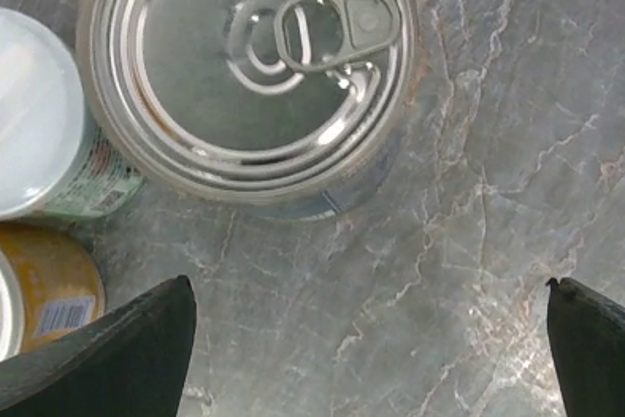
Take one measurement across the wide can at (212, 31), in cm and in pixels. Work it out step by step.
Real span ≈ 8.4 cm
Opposite edges: (81, 5), (413, 71)
Span in pixels = √((413 − 81)² + (71 − 5)²) = 338 px
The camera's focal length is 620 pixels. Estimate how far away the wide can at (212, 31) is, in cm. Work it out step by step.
Distance = focal length × real span / span in pixels = 620 × 8.4 / 338 = 15.4 cm
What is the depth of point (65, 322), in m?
0.227
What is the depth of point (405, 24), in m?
0.156
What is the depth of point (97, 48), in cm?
15.3
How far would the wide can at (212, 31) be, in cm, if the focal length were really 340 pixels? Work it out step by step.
Distance = focal length × real span / span in pixels = 340 × 8.4 / 338 = 8.4 cm
